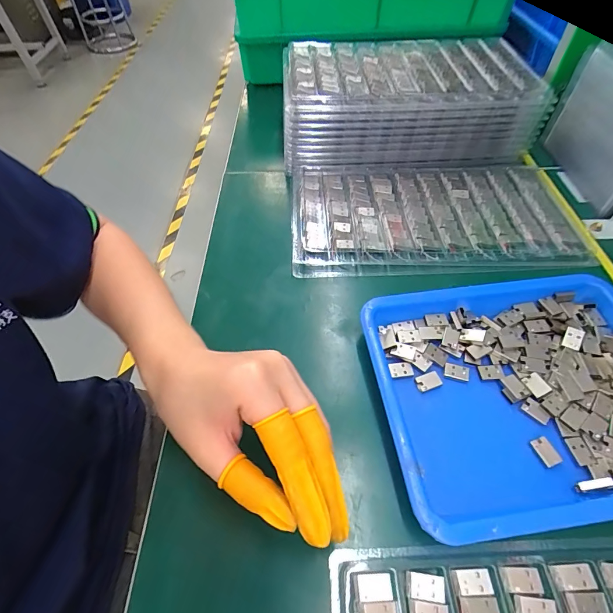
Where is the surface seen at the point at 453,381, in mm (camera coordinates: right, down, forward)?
(113, 58, 275)

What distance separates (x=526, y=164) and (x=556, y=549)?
1.320 feet

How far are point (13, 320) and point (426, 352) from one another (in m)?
0.286

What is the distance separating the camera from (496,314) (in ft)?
1.015

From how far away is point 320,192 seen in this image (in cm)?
42.0

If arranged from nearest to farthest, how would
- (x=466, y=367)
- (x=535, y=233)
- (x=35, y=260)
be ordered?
1. (x=35, y=260)
2. (x=466, y=367)
3. (x=535, y=233)

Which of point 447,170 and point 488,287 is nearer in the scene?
point 488,287

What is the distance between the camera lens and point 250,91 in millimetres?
640

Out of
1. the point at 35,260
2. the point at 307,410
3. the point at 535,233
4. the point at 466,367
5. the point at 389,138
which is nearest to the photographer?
the point at 307,410

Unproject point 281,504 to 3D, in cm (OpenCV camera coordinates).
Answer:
(-1.2, 9.5, 17.3)

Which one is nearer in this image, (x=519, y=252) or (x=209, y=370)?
(x=209, y=370)

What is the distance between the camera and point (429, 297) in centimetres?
30.0

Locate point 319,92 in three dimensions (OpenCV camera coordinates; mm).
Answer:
(14, -239, 402)

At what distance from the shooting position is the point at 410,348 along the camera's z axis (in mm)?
285

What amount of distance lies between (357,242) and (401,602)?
0.286m

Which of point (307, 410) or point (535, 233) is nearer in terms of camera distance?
point (307, 410)

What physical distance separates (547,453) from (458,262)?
176 mm

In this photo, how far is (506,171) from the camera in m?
0.442

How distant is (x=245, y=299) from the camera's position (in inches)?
13.13

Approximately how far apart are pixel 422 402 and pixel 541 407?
0.082m

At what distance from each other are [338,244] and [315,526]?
0.875 feet

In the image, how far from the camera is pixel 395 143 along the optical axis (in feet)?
1.412

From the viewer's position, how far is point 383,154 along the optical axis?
43.9cm
